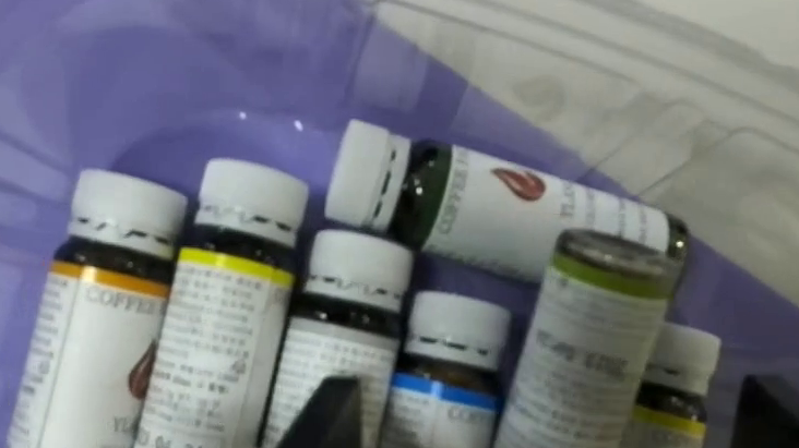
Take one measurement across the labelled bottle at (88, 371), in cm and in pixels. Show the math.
Physical span ≈ 2.3 cm
Edge pixels: (27, 356), (147, 386)
Span in pixels = √((147 − 27)² + (386 − 356)²) = 124 px
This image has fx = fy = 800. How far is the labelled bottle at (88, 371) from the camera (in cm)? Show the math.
Distance = focal length × physical span ÷ span in pixels = 800 × 2.3 ÷ 124 = 14.8 cm
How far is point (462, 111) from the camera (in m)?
0.190
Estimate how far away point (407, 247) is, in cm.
17.2
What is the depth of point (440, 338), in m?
0.165
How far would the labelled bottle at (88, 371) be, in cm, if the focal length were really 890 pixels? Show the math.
Distance = focal length × physical span ÷ span in pixels = 890 × 2.3 ÷ 124 = 16.5 cm
